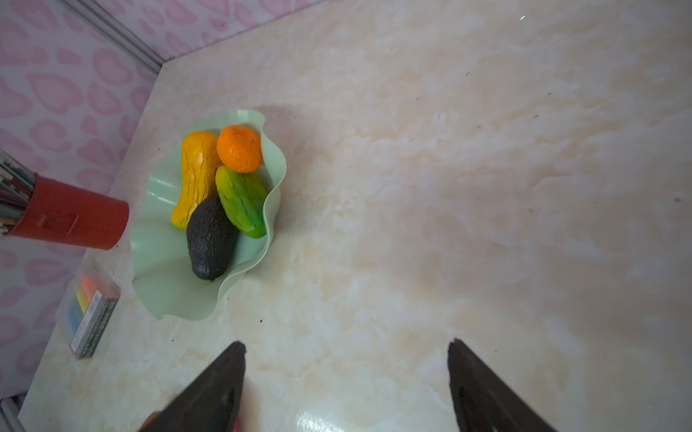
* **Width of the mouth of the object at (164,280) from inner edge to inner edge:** 20.8 centimeters
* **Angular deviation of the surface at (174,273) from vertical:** 29°
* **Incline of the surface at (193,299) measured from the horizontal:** 56°
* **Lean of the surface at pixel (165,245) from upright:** 35°
